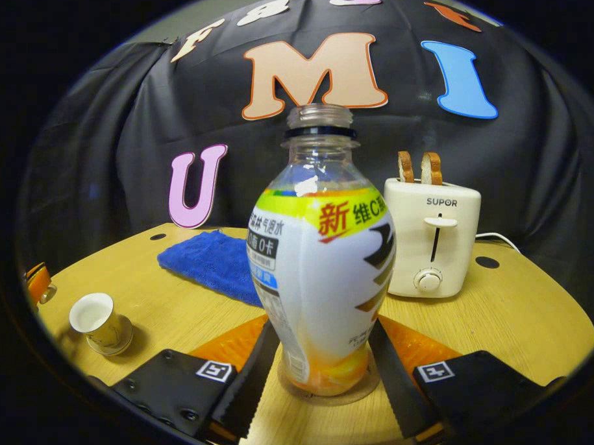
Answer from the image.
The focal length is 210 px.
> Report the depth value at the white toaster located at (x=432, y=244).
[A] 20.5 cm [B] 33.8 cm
A
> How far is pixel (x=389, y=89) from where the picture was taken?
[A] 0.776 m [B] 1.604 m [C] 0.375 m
C
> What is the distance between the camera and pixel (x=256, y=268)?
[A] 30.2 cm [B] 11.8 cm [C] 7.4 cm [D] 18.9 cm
C
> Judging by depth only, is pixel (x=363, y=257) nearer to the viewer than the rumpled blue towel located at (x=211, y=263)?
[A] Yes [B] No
A
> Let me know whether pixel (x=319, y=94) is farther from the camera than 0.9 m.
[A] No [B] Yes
A
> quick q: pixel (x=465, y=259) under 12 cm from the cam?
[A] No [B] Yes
A
